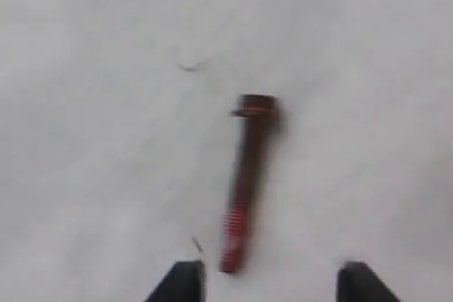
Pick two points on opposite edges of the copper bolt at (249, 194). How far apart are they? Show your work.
Physical size: about 6.1 cm
Edge pixels: (245, 253), (257, 95)
Apparent size = sqrt((257 - 245)^2 + (253 - 95)^2) = 158 px
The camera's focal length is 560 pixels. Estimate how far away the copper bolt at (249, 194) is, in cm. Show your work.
Distance = focal length * physical size / apparent size = 560 * 6.1 / 158 = 21.6 cm
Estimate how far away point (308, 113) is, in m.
0.202
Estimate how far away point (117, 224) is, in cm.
24.1
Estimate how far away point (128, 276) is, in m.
0.239
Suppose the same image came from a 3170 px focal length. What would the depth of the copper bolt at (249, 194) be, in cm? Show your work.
Distance = focal length * physical size / apparent size = 3170 * 6.1 / 158 = 122.4 cm
